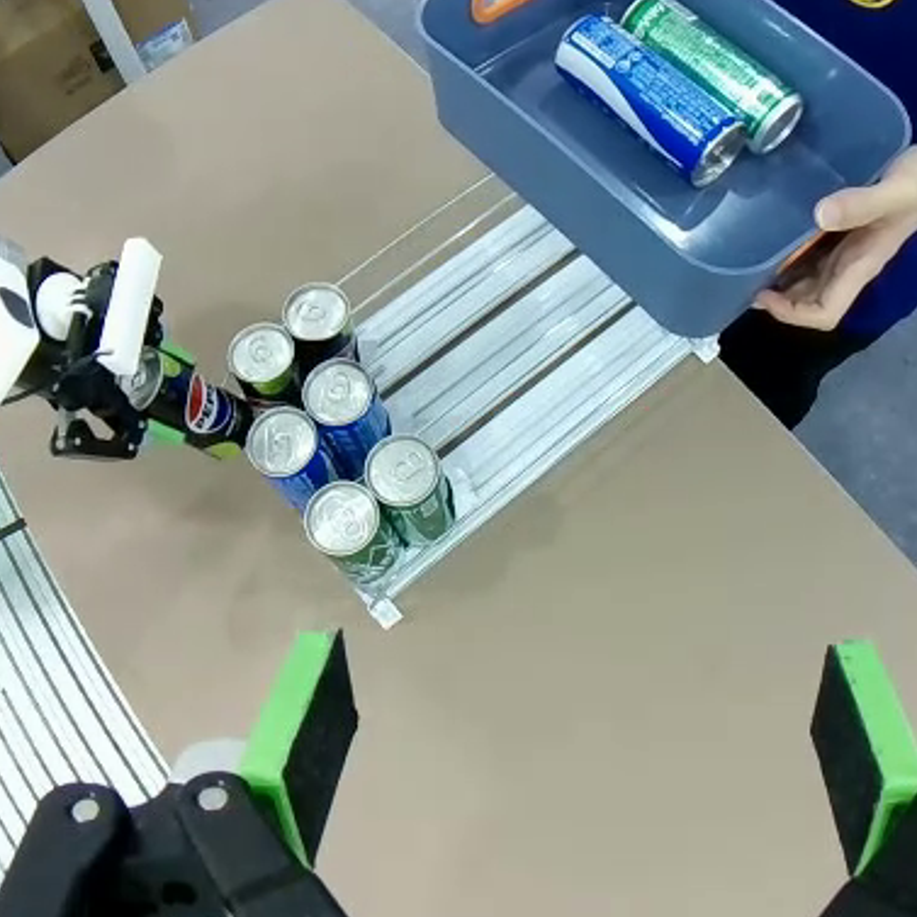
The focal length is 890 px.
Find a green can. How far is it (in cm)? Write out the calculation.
Pixel: (407, 477)
Edges: (385, 506), (442, 469)
Size in pixels = √((442 − 385)² + (506 − 469)²) = 68 px
Actual size ≈ 4.6 cm
Depth = focal length × actual size / size in pixels = 890 × 4.6 / 68 = 60.2 cm
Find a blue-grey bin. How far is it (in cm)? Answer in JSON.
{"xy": [487, 27], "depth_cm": 57.0}
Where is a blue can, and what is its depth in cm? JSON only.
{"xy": [677, 117], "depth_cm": 53.5}
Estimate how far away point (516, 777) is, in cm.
65.0
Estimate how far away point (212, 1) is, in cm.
208.4
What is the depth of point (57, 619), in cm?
79.7
